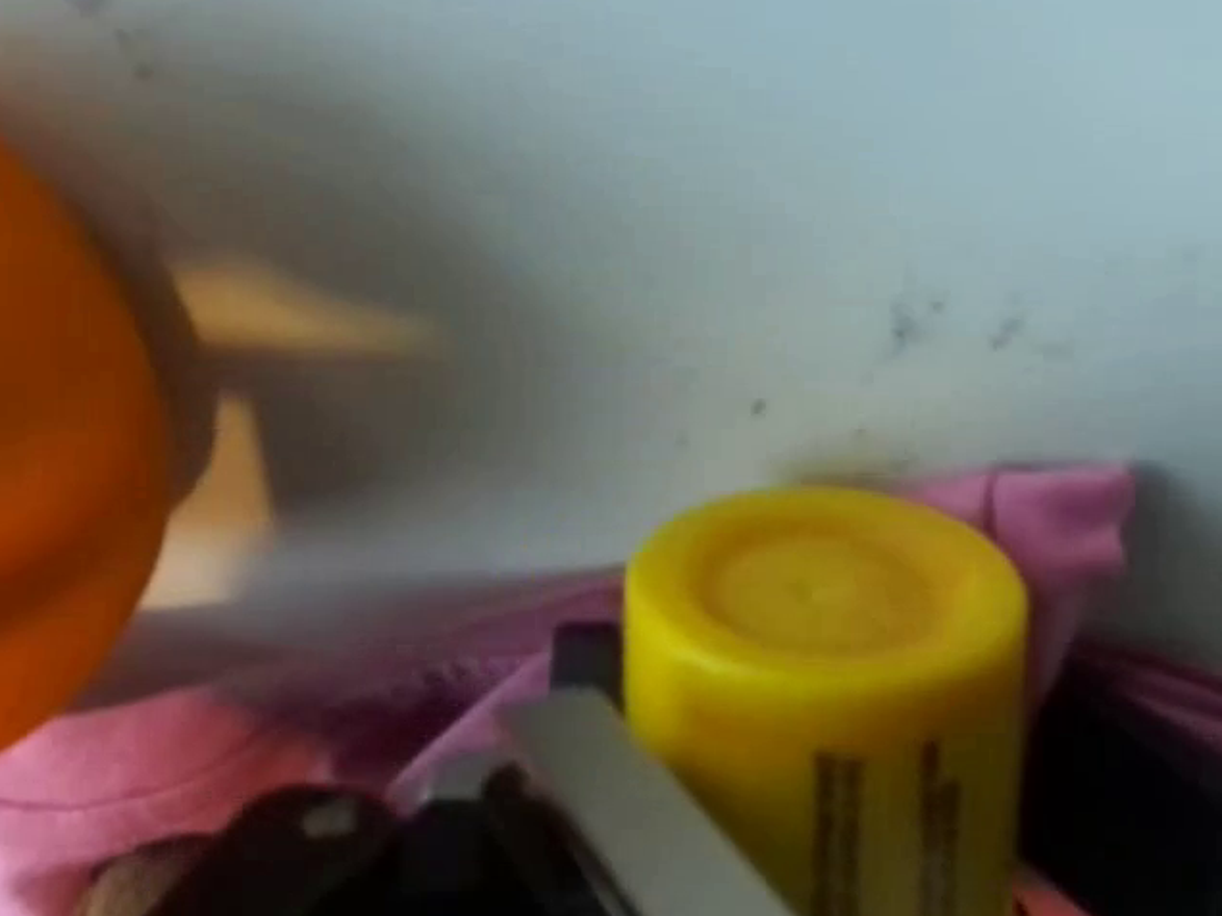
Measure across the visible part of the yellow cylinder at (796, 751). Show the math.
Real size ≈ 3.5 cm
Edge pixels: (645, 749), (1024, 755)
Size in pixels = √((1024 - 645)² + (755 - 749)²) = 379 px
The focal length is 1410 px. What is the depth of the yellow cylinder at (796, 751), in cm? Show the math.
Depth = focal length · real size / size in pixels = 1410 · 3.5 / 379 = 13.0 cm
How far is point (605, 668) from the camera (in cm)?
15.1
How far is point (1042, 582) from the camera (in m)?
0.140
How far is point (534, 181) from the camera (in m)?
0.132
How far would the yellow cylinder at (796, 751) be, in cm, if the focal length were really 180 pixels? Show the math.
Depth = focal length · real size / size in pixels = 180 · 3.5 / 379 = 1.7 cm
